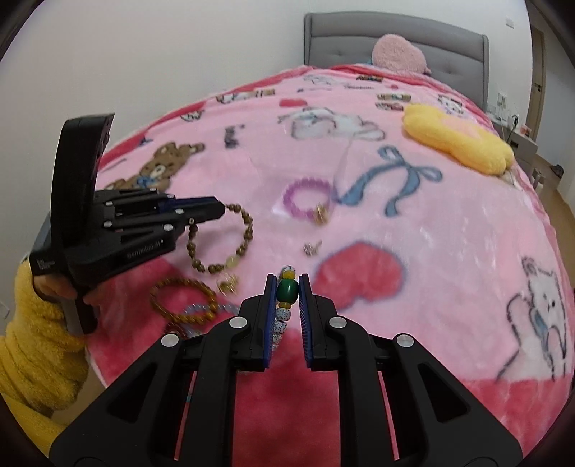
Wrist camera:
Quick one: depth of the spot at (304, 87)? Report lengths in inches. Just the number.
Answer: 31.6
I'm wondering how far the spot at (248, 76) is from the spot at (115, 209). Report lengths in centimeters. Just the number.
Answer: 142.1
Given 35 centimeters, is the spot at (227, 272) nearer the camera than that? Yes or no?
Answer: yes
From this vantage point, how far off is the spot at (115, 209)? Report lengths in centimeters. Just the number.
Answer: 15.5
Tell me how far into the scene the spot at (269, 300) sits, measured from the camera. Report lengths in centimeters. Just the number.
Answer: 9.2
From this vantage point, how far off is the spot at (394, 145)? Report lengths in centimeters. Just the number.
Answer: 36.5
